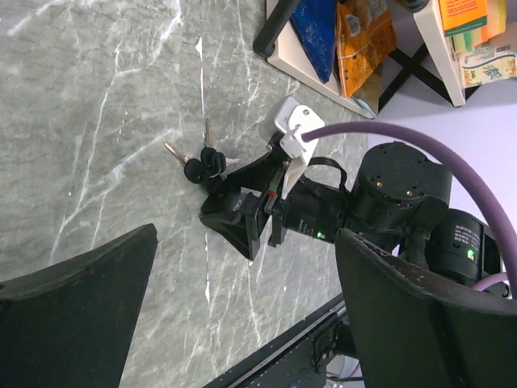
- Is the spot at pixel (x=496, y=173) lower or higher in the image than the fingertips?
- higher
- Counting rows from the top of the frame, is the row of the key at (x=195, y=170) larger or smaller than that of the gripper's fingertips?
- smaller
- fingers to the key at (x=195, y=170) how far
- about 23.4 cm
